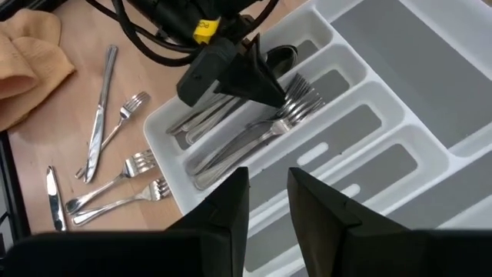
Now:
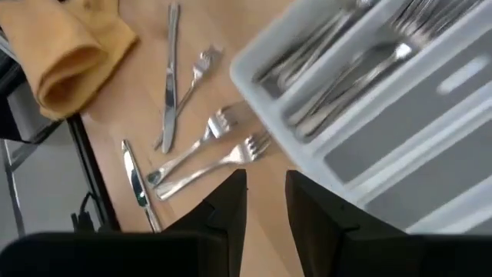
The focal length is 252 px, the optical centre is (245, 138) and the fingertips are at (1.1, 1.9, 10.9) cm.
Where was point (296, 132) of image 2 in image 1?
[195, 180]
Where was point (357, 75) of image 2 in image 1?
[243, 142]
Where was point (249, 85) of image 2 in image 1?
[161, 137]
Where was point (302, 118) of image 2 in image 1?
[200, 170]
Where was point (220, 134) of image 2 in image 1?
[135, 173]
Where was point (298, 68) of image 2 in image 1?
[202, 128]
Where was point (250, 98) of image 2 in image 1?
[158, 149]
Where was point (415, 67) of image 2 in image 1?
[283, 143]
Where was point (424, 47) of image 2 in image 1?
[290, 129]
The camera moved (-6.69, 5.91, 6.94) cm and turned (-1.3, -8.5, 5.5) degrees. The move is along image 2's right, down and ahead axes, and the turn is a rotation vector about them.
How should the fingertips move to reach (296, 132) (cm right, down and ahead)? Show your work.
Match in image 1: (195, 180)
Lens distortion: small
With the camera's turn undone = (195, 180) rotated by (1.3, 8.5, -5.5) degrees = (237, 176)
Parallax in x = 237 - 296 = -59 px
Pixels from centre = 237 - 245 = -8 px
Depth = (focal length · move right - pixels from centre · move ahead) / parallax = (252 · (-6.69) - (-8) · 6.94) / (-59) = (-1685.88 - (-55.52)) / (-59) = -1630.36 / (-59) = 27.6 cm
Right of the camera = (x - centre x) · depth / focal length = (296 - 245) · 27.6 / 252 = 5.6 cm
Down from the camera = (y - centre y) · depth / focal length = (132 - 138) · 27.6 / 252 = -0.7 cm
Offset = (right, down, depth) - fingertips = (5.6, -0.7, 27.6) - (1.1, 1.9, 10.9) = (4.5, -2.6, 16.7) cm
Between the fingers? no
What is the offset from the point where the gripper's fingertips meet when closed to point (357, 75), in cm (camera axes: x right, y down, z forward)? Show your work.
Match in image 1: (243, 142)
Lens distortion: small
With the camera's turn undone = (243, 142) rotated by (1.3, 8.5, -5.5) degrees = (281, 135)
Parallax in x = 281 - 357 = -76 px
Pixels from centre = 281 - 245 = 36 px
Depth = (focal length · move right - pixels from centre · move ahead) / parallax = (252 · (-6.69) - 36 · 6.94) / (-76) = (-1685.88 - 249.84) / (-76) = -1935.72 / (-76) = 25.5 cm
Right of the camera = (x - centre x) · depth / focal length = (357 - 245) · 25.5 / 252 = 11.3 cm
Down from the camera = (y - centre y) · depth / focal length = (75 - 138) · 25.5 / 252 = -6.4 cm
Offset = (right, down, depth) - fingertips = (11.3, -6.4, 25.5) - (1.1, 1.9, 10.9) = (10.2, -8.3, 14.6) cm
Between the fingers? no
